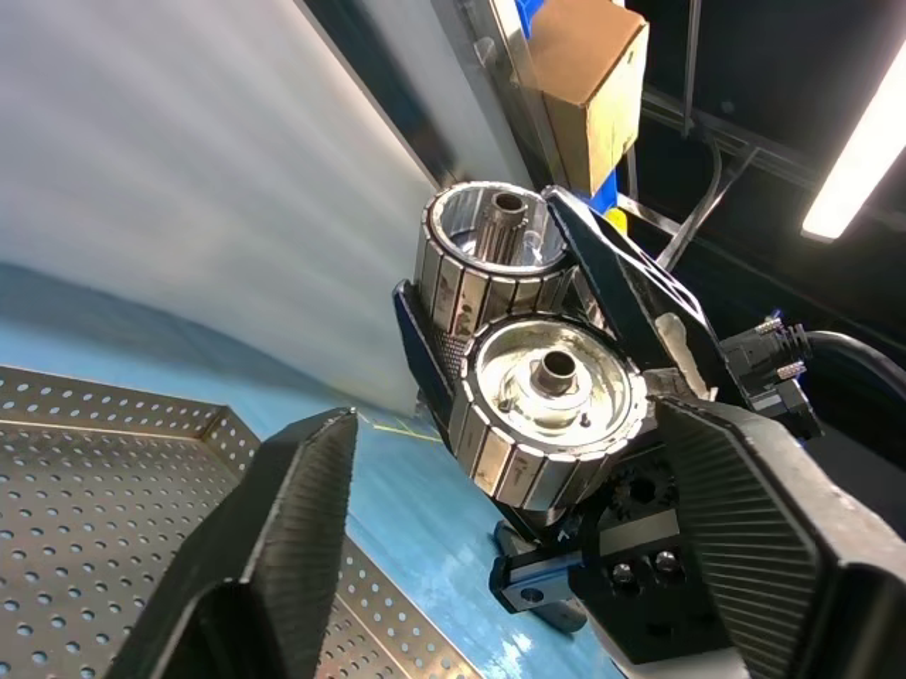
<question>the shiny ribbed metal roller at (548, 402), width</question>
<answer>3.3 cm.</answer>
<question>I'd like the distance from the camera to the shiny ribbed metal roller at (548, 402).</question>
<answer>10.3 cm.</answer>
